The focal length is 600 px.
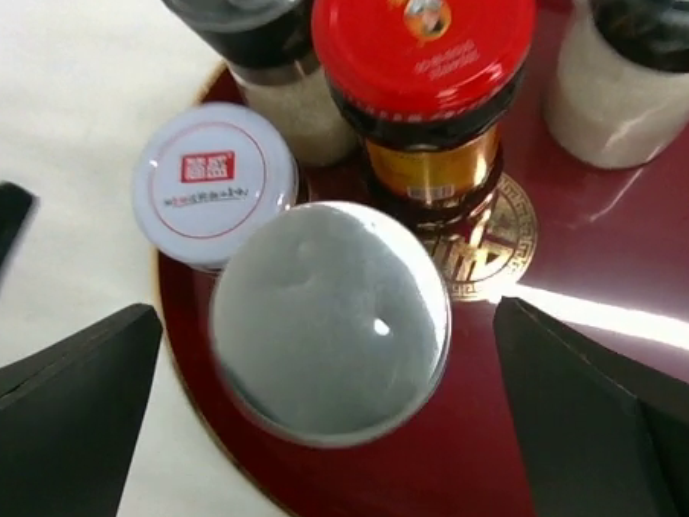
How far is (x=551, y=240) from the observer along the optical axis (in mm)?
287

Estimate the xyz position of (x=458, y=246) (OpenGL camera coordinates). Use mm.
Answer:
(55, 6, -293)

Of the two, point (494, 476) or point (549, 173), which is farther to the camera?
point (549, 173)

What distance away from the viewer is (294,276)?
14.2 cm

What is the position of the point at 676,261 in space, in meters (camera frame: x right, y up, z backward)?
(0.154, -0.001, -0.276)

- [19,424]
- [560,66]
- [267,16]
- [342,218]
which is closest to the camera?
[19,424]

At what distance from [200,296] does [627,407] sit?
252mm

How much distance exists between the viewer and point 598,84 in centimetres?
22.9

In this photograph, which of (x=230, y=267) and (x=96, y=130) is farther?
(x=96, y=130)

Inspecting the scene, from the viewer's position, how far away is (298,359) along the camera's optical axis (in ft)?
0.454

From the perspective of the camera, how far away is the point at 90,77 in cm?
35.5

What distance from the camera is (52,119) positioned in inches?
13.87

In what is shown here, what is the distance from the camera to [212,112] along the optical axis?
8.75 inches

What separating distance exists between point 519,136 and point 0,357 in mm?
298

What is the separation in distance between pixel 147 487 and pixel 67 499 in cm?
20.9

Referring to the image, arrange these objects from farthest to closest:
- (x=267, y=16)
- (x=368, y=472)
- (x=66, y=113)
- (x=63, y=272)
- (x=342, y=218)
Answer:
(x=66, y=113) → (x=63, y=272) → (x=368, y=472) → (x=267, y=16) → (x=342, y=218)

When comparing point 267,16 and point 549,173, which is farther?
point 549,173

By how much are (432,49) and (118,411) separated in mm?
125

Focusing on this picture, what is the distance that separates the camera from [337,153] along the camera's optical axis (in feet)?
0.994

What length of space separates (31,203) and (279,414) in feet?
0.425

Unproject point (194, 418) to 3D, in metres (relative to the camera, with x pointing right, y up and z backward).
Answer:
(-0.074, -0.079, -0.298)

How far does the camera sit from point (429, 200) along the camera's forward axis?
0.830 feet

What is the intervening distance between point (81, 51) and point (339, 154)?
18.3 centimetres
